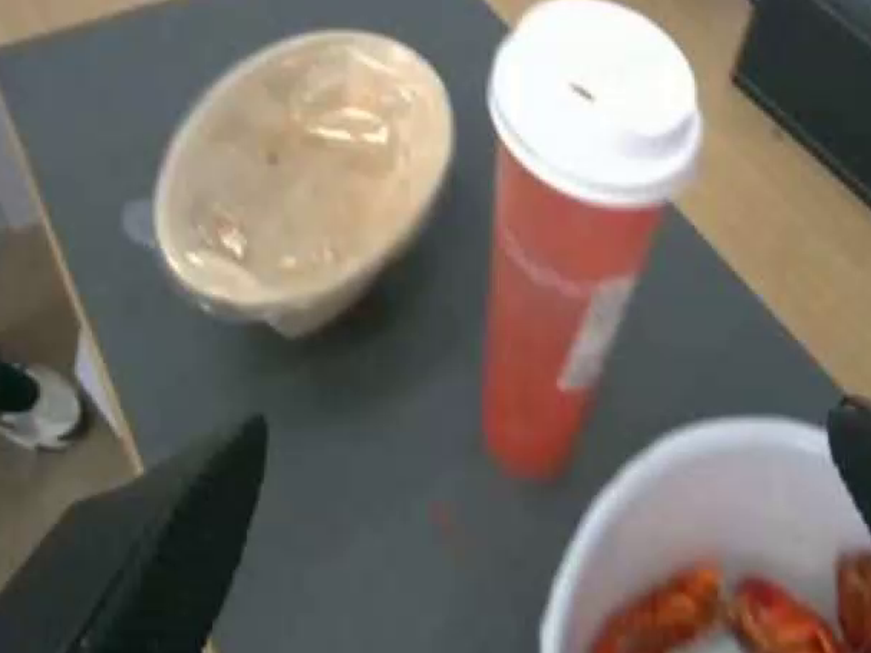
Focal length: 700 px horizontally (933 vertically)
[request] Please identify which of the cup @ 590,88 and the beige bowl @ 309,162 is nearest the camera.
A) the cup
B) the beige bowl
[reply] A
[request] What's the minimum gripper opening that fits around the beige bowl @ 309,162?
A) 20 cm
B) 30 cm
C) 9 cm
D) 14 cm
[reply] A
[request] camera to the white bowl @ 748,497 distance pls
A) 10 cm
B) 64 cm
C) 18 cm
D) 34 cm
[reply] D
